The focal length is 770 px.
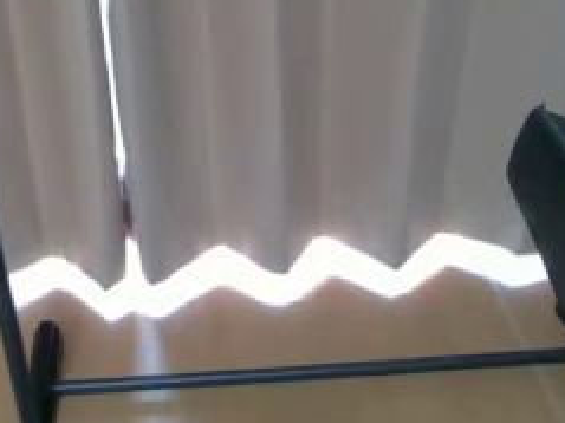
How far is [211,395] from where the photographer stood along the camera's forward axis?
3.379 feet

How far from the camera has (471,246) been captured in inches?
47.44

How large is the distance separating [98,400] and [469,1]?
0.68 m

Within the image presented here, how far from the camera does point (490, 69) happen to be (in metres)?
1.02

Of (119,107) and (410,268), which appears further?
(410,268)

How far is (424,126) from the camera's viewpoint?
41.18 inches

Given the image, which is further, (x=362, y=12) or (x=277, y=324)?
(x=277, y=324)

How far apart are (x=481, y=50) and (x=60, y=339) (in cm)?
68.1

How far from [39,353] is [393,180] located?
536 mm

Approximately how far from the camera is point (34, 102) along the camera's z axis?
3.248 feet

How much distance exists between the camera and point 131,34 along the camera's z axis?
0.92 m

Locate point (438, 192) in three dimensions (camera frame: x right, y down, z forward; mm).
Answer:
(212, -30, 1134)

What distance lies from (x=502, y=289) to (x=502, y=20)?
411mm

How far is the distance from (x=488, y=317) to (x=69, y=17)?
0.70 metres

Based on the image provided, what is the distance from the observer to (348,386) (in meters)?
1.05

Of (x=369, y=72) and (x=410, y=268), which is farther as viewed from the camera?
(x=410, y=268)

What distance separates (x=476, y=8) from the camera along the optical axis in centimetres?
96.0

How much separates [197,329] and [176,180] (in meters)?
0.22

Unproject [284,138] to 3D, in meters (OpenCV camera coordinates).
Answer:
(-0.001, -0.099, 1.029)

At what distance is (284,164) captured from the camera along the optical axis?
105.7cm

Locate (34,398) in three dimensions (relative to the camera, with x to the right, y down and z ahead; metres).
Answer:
(-0.290, 0.217, 0.891)
